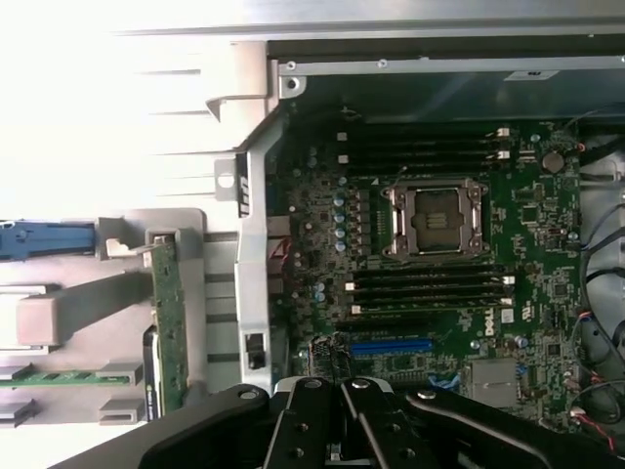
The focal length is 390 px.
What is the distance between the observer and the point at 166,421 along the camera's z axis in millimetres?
88

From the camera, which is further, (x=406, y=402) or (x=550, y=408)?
(x=550, y=408)

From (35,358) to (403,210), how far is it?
0.38m

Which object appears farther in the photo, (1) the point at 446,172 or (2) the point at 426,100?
(1) the point at 446,172

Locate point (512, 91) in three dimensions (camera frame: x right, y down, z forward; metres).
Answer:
(0.148, -0.109, 0.281)

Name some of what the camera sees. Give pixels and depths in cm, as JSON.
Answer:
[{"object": "gpu", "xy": [167, 322], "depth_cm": 31.2}]

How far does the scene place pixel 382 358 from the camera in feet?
1.20

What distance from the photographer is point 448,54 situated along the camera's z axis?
21.0cm

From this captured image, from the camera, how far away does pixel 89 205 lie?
37.2cm

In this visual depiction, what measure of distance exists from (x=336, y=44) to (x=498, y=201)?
9.37 inches

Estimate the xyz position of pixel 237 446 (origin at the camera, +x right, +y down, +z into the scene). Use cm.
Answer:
(-1.9, 5.2, 9.6)

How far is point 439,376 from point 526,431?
308 mm

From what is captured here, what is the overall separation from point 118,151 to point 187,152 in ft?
0.22

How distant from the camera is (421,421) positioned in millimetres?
98

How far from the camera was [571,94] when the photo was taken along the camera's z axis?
0.29 meters

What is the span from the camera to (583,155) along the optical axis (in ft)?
1.23

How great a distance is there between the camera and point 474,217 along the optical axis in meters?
0.36

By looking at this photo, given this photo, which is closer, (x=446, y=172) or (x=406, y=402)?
(x=406, y=402)
